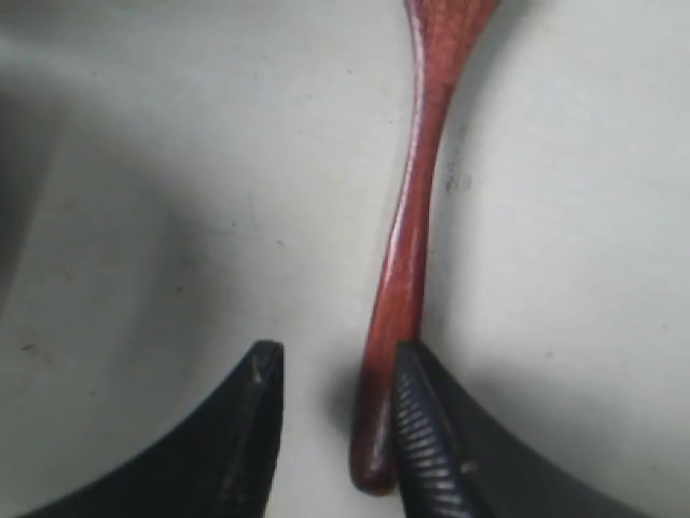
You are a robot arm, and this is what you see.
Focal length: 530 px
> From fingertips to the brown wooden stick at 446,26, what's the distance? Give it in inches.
3.4 inches
